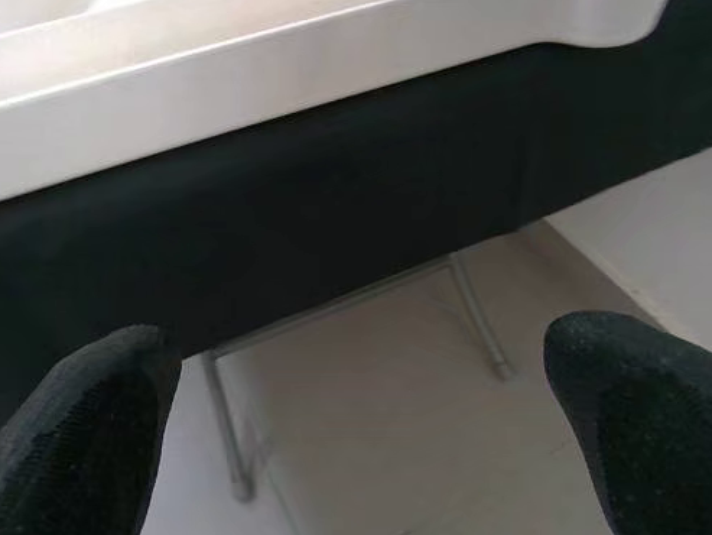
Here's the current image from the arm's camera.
<question>I want to know how far point column 711, row 407 is from the camera.
A: 5 cm
B: 14 cm
C: 10 cm
D: 7 cm</question>
<answer>D: 7 cm</answer>
<question>From where the camera stands, is point column 338, row 519 or point column 6, row 242 closer?
A: point column 6, row 242
B: point column 338, row 519</question>
<answer>A: point column 6, row 242</answer>
<question>distance camera point column 428, row 151
A: 38 cm
B: 24 cm</question>
<answer>B: 24 cm</answer>
<question>What's the distance from my viewpoint to point column 259, row 276?
A: 38 cm
B: 16 cm
C: 25 cm</question>
<answer>C: 25 cm</answer>
<question>Report the depth value at point column 646, row 133.
A: 30 cm
B: 59 cm
C: 116 cm</question>
<answer>A: 30 cm</answer>
<question>Estimate the distance from the camera to point column 26, row 443.
A: 9 cm
B: 6 cm</question>
<answer>B: 6 cm</answer>
<question>Please compute the straight-line distance between point column 26, row 443 and point column 259, row 276.
A: 36 cm
B: 67 cm
C: 19 cm
D: 127 cm</question>
<answer>C: 19 cm</answer>
